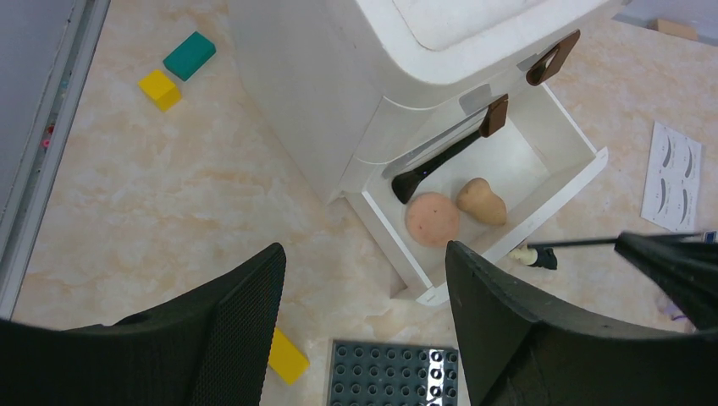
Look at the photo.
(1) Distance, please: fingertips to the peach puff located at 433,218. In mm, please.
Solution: 240 mm
